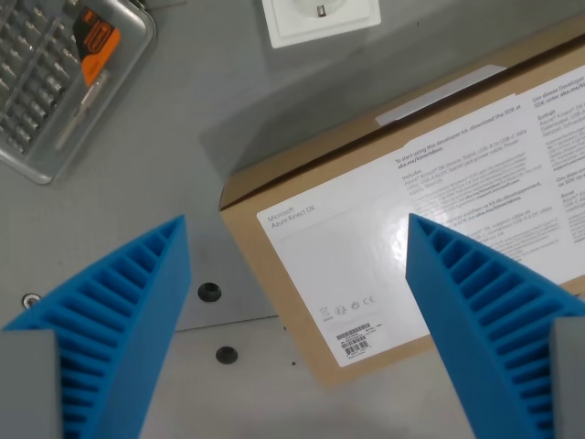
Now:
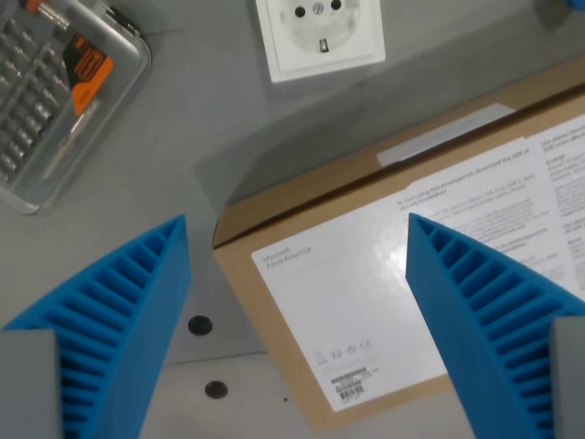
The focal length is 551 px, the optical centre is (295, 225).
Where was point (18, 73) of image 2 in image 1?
[30, 48]
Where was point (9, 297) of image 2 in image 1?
[26, 269]
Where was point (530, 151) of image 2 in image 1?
[522, 107]
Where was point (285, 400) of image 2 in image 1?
[294, 364]
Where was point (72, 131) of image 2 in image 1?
[83, 102]
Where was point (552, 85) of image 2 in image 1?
[541, 44]
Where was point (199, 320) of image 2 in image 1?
[208, 287]
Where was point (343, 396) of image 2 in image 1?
[348, 351]
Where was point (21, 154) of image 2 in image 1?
[34, 125]
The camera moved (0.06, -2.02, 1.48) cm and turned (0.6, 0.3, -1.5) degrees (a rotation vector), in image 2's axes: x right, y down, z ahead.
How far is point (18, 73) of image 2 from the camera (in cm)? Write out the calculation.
In image 1: (30, 48)
Lens distortion: small
Without the rotation = (30, 48) rotated by (-0.6, -0.3, 1.5) degrees = (32, 47)
Disparity in y = 47 − 73 = -26 px
Pixels from centre = 47 − 225 = -178 px
Depth = (focal length × move down − pixels from centre × move ahead) ÷ disparity = (551 × (-2.02) − (-178) × 1.48) ÷ (-26) = (-1113.02 − (-263.44)) ÷ (-26) = -849.58 ÷ (-26) = 32.7 cm
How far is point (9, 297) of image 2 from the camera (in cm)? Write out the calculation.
In image 1: (26, 269)
Lens distortion: small
Without the rotation = (26, 269) rotated by (-0.6, -0.3, 1.5) degrees = (21, 268)
Disparity in y = 268 − 297 = -29 px
Pixels from centre = 268 − 225 = 43 px
Depth = (focal length × move down − pixels from centre × move ahead) ÷ disparity = (551 × (-2.02) − 43 × 1.48) ÷ (-29) = (-1113.02 − 63.64) ÷ (-29) = -1176.66 ÷ (-29) = 40.6 cm
